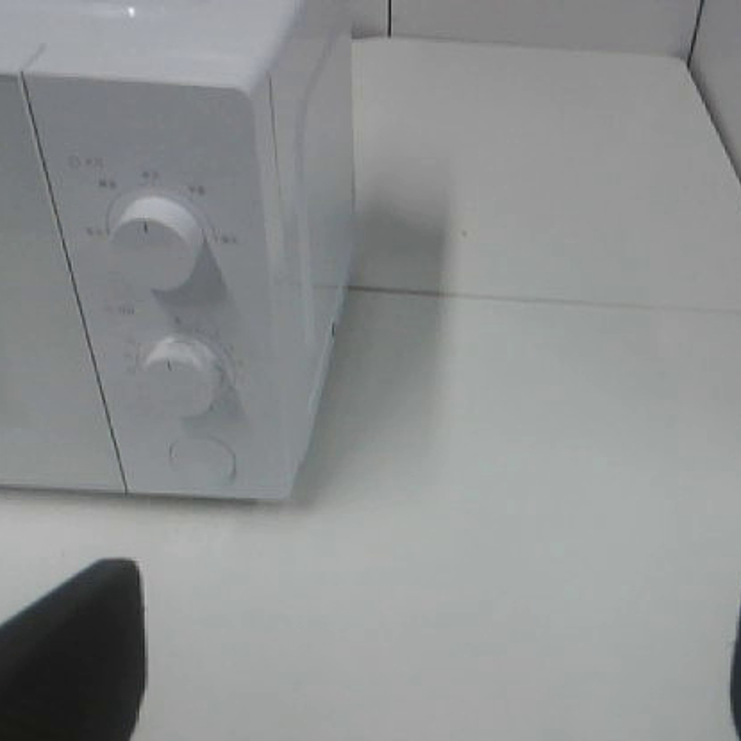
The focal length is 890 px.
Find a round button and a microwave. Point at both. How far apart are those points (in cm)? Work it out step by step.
Round button: at (154, 231), depth: about 37.1 cm
Microwave: at (118, 188), depth: about 37.0 cm
Difference in the image plane: about 2.3 cm
Depth difference = 37.1 - 37.0 = 0.1 cm
Distance = sqrt(difference in the image plane^2 + depth difference^2) = sqrt(2.3^2 + 0.1^2) = 2.3 cm
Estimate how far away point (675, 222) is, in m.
0.751
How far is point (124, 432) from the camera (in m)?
0.458
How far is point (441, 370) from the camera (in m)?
0.596
